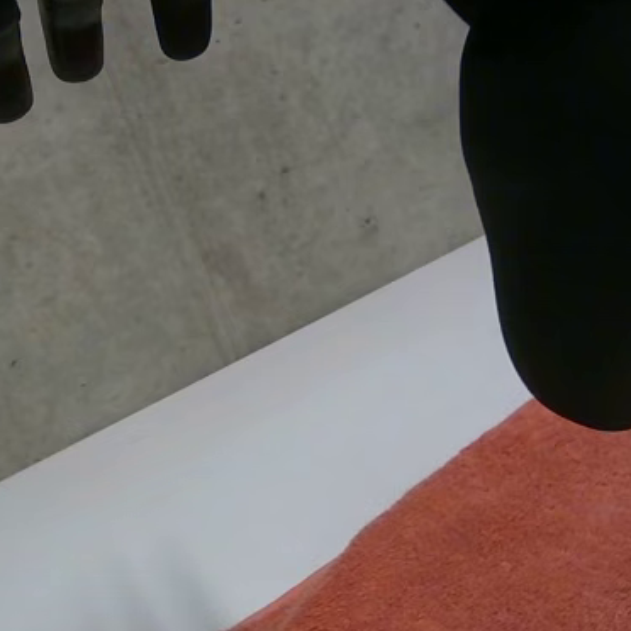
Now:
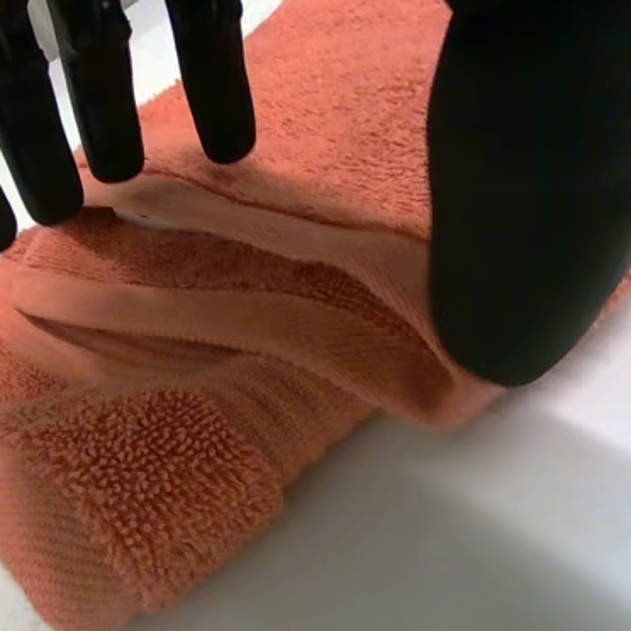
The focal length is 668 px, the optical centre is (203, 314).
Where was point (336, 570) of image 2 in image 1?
out of view
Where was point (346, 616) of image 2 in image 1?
out of view
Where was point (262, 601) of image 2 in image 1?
out of view
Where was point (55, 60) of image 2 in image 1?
[227, 367]
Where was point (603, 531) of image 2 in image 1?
out of view
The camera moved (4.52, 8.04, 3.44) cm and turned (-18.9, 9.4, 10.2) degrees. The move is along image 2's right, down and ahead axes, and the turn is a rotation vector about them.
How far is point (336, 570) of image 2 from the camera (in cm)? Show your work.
Match in image 1: out of view, so can't triangulate
Depth ≈ 13.2 cm
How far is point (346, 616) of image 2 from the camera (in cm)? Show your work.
Match in image 1: out of view, so can't triangulate
Depth ≈ 12.5 cm
